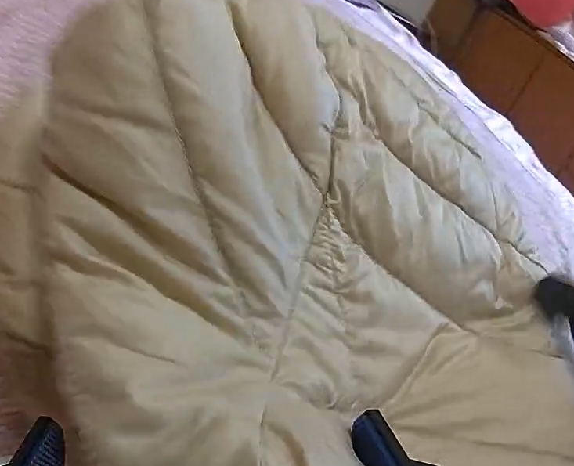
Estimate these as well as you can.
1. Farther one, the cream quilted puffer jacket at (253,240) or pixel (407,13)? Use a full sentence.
Of the pair the cream quilted puffer jacket at (253,240) and pixel (407,13), the one farther out is pixel (407,13).
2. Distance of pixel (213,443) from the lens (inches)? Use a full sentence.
Pixel (213,443) appears at a camera distance of 3.4 inches.
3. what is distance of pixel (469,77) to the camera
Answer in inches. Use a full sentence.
From the viewpoint of this photo, pixel (469,77) is 82.0 inches away.
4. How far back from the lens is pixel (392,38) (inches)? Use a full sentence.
Pixel (392,38) sits 46.7 inches from the camera.
